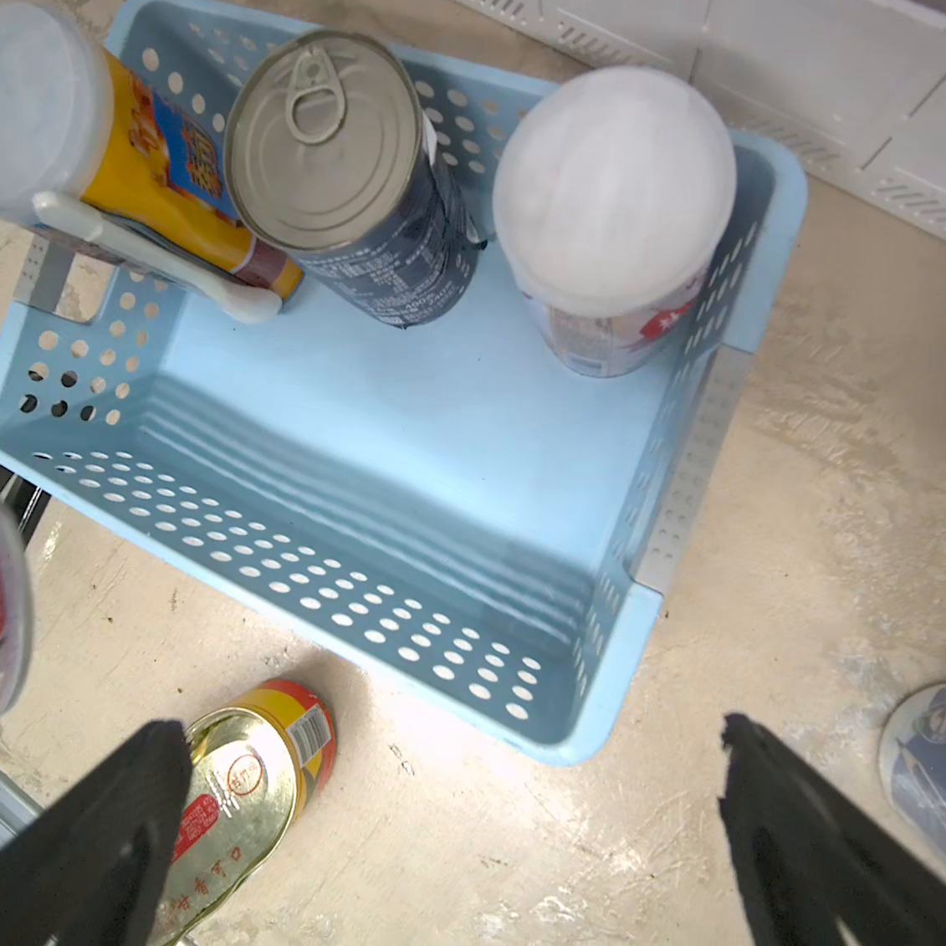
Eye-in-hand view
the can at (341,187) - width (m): 0.07
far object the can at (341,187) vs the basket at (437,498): basket
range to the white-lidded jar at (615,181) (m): 0.16
